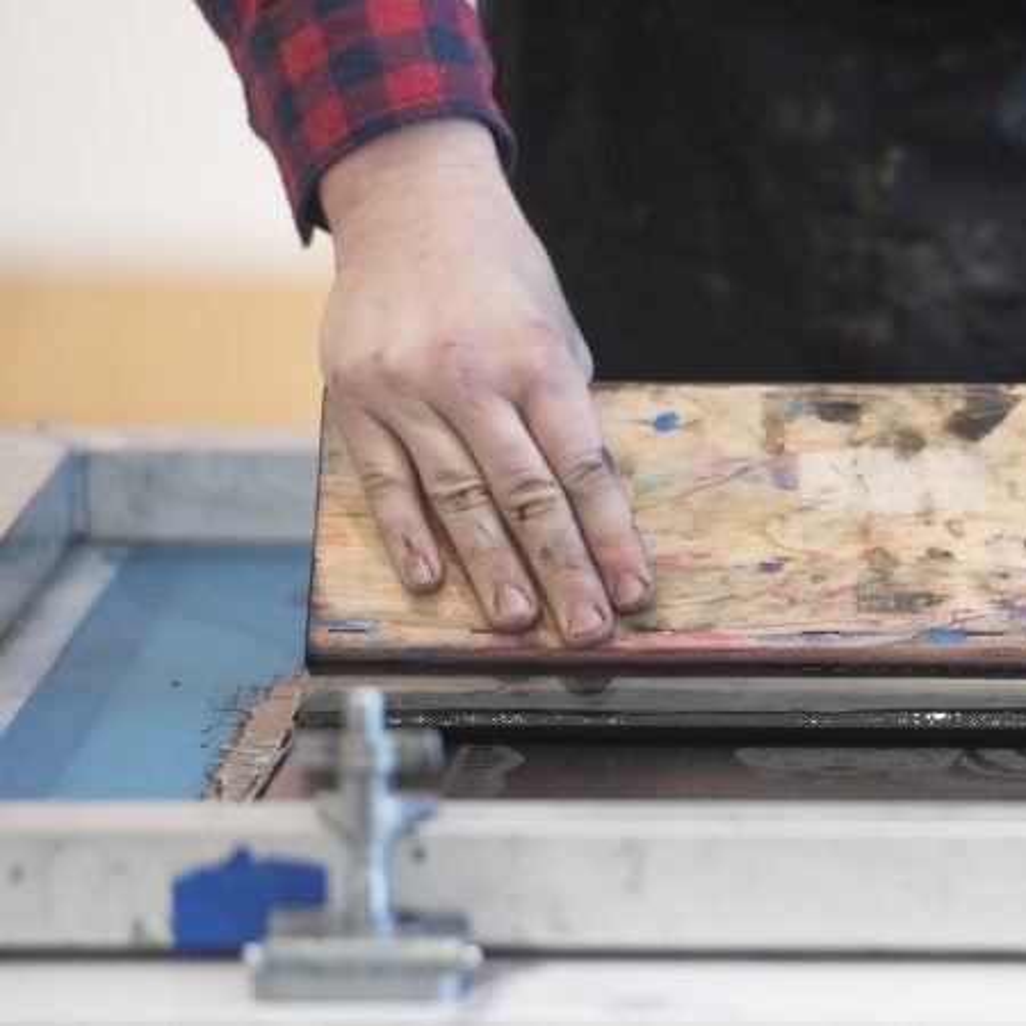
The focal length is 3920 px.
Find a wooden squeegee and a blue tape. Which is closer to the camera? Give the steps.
Wooden squeegee: at (910, 541), depth: about 143.2 cm
Blue tape: at (238, 899), depth: about 123.0 cm
Compare the depths: 123.0 < 143.2
Closer: blue tape
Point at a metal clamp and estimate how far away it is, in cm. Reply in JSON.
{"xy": [365, 878], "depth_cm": 121.3}
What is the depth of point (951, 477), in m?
1.45
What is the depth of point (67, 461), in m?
1.65
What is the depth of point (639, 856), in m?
1.22
